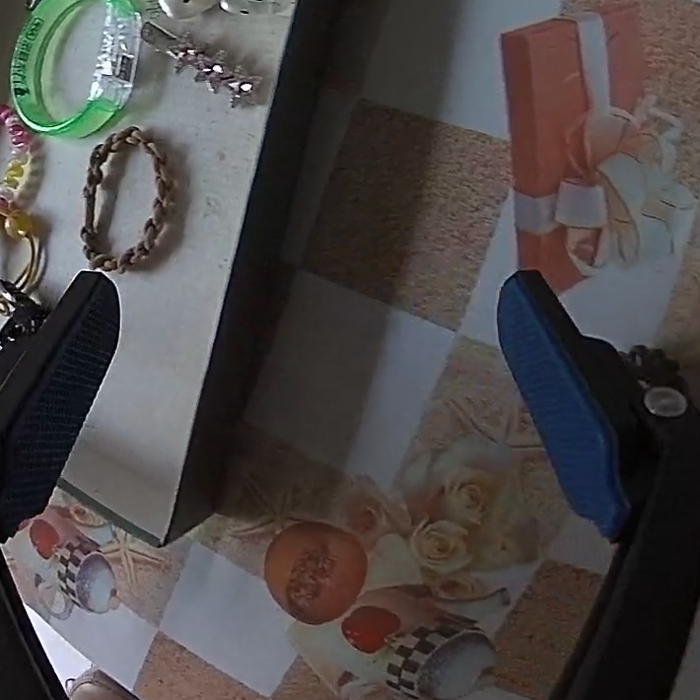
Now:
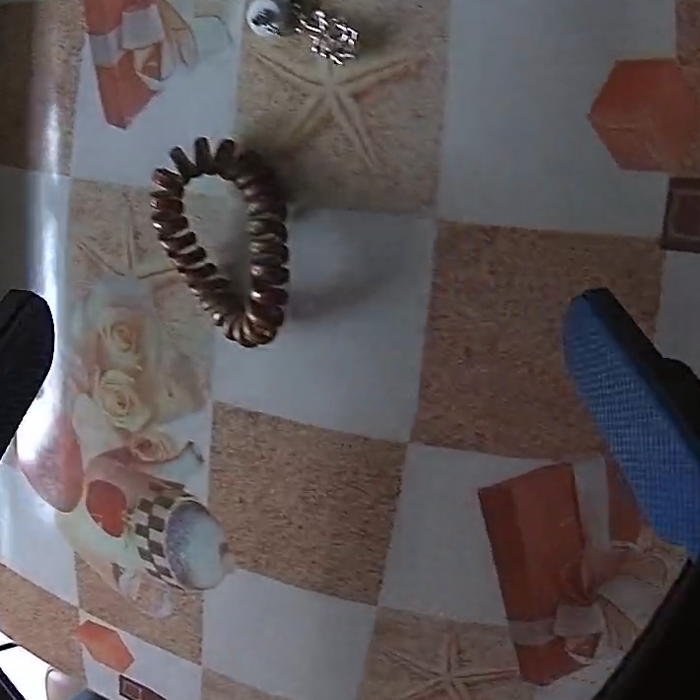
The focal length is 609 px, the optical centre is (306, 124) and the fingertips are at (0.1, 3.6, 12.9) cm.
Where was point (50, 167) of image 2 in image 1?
[428, 314]
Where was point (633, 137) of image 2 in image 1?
out of view
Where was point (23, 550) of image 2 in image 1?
[218, 639]
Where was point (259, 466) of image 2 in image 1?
[562, 611]
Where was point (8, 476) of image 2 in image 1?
[238, 578]
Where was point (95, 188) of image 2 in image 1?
[487, 353]
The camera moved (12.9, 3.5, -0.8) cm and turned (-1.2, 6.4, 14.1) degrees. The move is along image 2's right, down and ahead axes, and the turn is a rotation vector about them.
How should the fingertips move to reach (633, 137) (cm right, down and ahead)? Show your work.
In image 1: out of view, so can't triangulate
Depth by eye: about 14.5 cm
Right of the camera: about 8.7 cm
Down from the camera: about 0.4 cm
From the fingertips = (right, down, depth) - fingertips = (8.7, 0.4, 14.5) - (0.1, 3.6, 12.9) = (8.6, -3.2, 1.6) cm
If I closed now, would that point be between the fingertips? no
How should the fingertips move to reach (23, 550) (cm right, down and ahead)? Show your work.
In image 1: (218, 639)
Lens distortion: too large to triangulate
Depth by eye: about 20.7 cm
Right of the camera: about -13.1 cm
Down from the camera: about 19.7 cm
From the fingertips = (right, down, depth) - fingertips = (-13.1, 19.7, 20.7) - (0.1, 3.6, 12.9) = (-13.2, 16.1, 7.8) cm
If I closed now, would that point be between the fingertips? no
